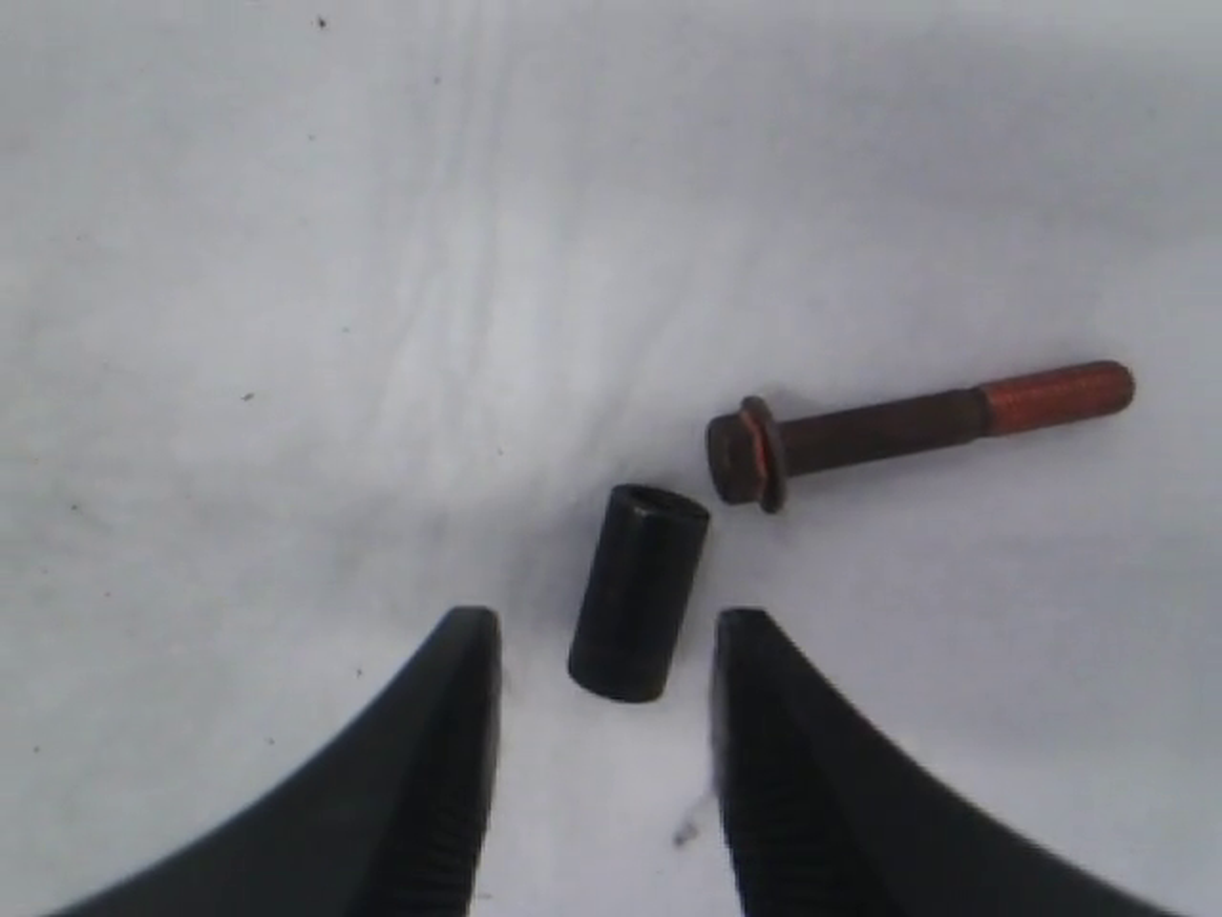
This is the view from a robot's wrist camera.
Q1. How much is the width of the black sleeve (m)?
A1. 0.018 m

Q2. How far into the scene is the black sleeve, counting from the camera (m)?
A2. 0.161 m

